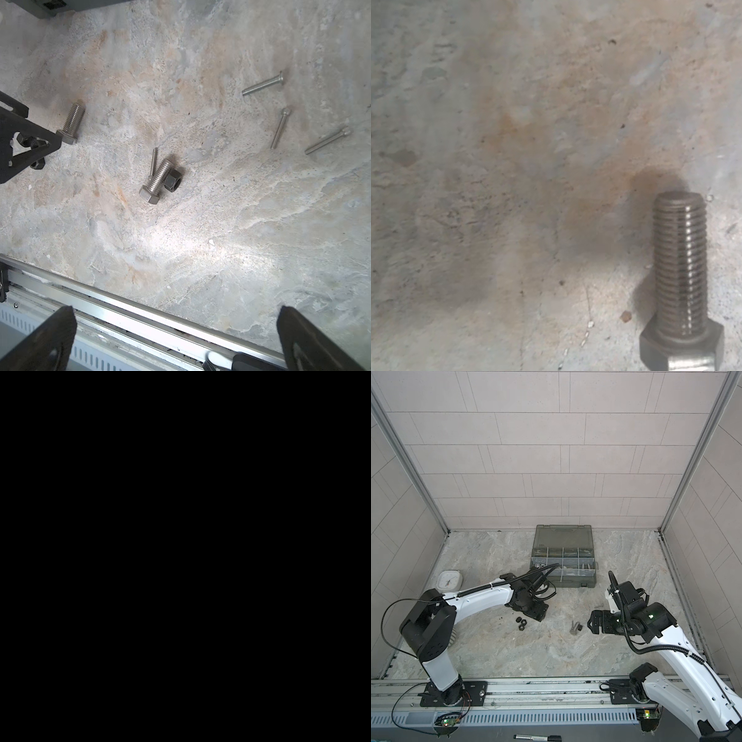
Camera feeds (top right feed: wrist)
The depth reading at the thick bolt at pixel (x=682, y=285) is 10.3 cm.
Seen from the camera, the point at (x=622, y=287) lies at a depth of 12.3 cm.
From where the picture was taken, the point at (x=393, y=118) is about 11.4 cm away.
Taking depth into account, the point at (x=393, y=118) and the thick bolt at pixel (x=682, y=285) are 9.1 cm apart.
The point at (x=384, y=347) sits 13.4 cm from the camera.
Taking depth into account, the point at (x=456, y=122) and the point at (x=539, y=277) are 5.0 cm apart.
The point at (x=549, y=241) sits 12.0 cm from the camera.
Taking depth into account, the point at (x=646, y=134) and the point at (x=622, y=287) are 4.8 cm apart.
